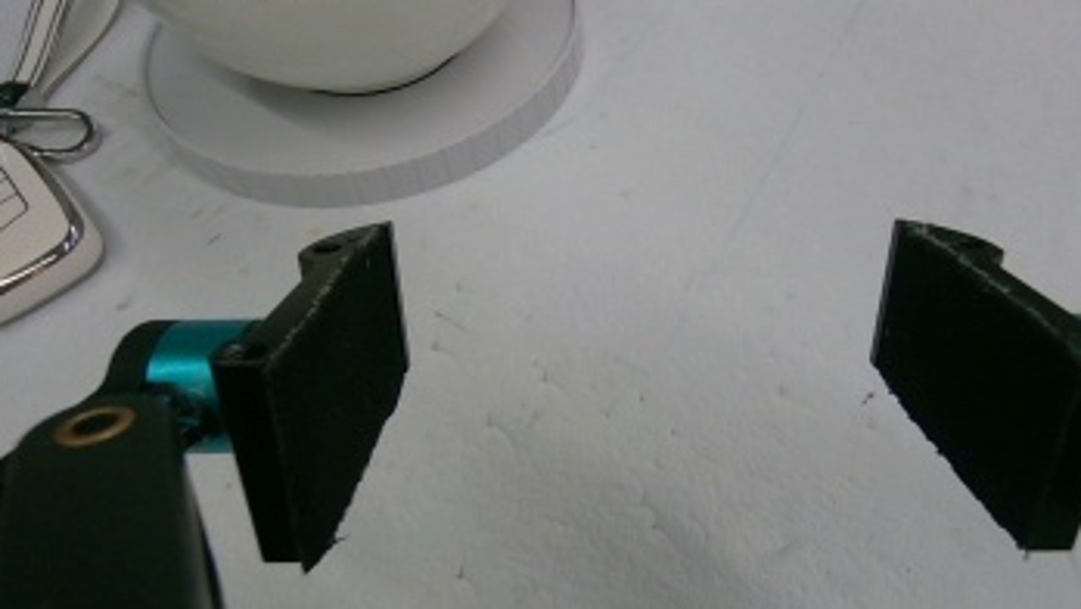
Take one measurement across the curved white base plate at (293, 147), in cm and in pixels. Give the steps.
Physical size ~ 14.7 cm
Opposite edges: (171, 137), (578, 47)
Size in pixels = sqrt((578 - 171)**2 + (137 - 47)**2) = 417 px
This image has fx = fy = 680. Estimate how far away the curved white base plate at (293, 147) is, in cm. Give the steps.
Distance from the camera = focal length * physical size / size in pixels = 680 * 14.7 / 417 = 24.0 cm
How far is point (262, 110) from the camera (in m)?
0.235
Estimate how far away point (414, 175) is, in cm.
22.4
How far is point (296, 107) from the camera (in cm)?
23.5
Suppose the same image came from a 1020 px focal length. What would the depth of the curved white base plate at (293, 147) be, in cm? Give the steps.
Distance from the camera = focal length * physical size / size in pixels = 1020 * 14.7 / 417 = 36.0 cm
